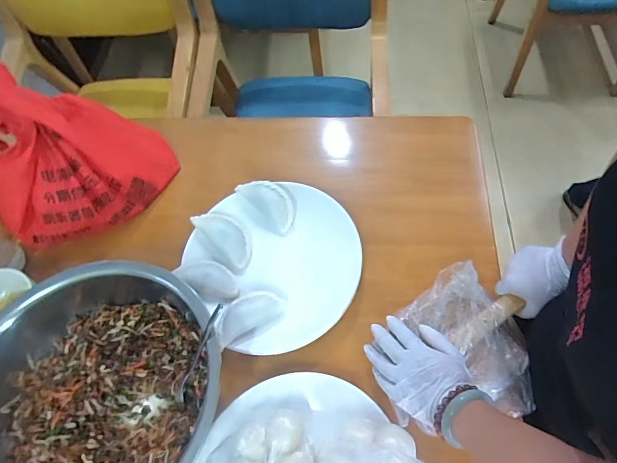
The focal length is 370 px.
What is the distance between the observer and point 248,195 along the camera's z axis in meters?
0.674

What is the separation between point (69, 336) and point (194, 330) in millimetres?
183

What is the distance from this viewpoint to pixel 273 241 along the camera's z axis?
25.87 inches

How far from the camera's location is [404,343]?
0.502 m

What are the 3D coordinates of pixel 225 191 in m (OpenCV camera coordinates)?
(-0.157, -0.079, 0.750)

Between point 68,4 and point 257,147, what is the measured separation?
0.875m

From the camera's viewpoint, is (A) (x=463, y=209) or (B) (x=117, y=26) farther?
(B) (x=117, y=26)

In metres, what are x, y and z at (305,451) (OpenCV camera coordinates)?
(-0.002, 0.292, 0.498)

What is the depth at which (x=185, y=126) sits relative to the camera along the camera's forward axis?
809mm

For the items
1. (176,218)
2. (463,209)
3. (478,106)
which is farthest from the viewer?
(478,106)

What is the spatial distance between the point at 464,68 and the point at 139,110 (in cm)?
136.9

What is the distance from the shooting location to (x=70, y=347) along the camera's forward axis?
1.906 feet

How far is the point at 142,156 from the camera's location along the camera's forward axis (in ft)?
2.367

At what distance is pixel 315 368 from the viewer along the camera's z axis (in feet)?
1.879

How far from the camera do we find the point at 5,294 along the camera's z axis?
2.173 ft

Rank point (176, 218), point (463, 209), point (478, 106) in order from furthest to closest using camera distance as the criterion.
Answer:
point (478, 106) > point (176, 218) > point (463, 209)

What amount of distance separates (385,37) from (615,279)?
38.76 inches

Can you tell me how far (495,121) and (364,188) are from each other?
1.379 metres

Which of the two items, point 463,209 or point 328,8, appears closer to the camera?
point 463,209

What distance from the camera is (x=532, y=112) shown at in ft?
5.512

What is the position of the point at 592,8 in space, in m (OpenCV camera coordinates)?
(1.152, -0.908, 1.352)

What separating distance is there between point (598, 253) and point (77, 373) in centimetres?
60.8

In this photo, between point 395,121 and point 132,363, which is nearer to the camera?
point 132,363
